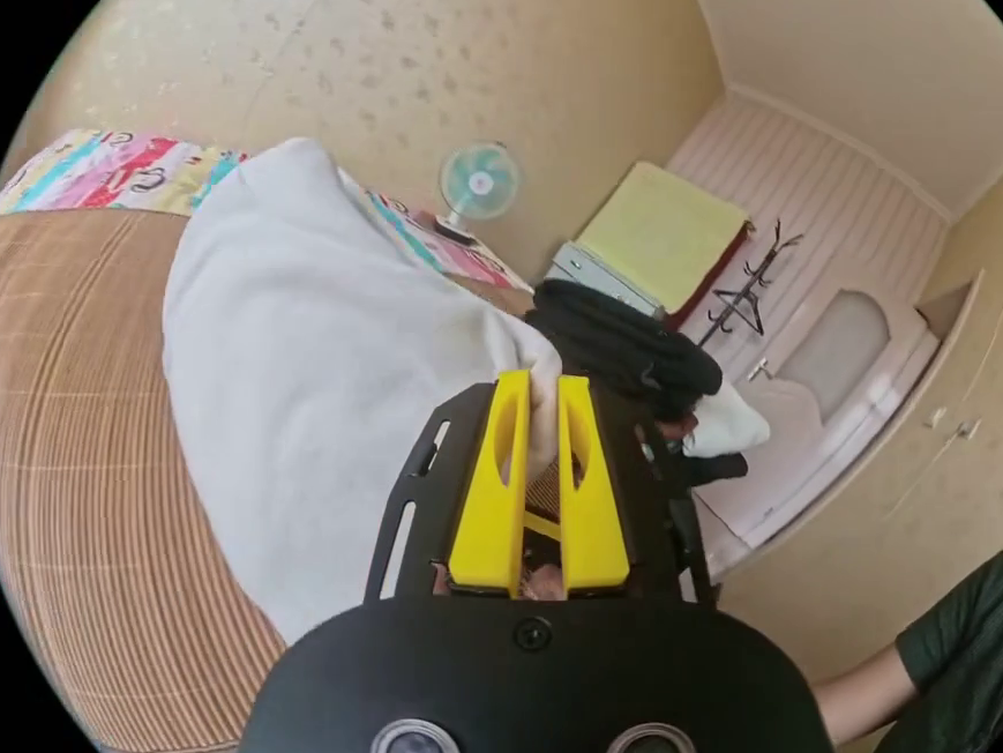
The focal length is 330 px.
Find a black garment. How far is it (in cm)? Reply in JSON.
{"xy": [603, 341], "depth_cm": 57.1}
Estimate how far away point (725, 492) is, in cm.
238.4
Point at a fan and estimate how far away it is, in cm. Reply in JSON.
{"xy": [476, 183], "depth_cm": 136.2}
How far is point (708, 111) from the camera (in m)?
2.399
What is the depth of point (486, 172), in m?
1.336
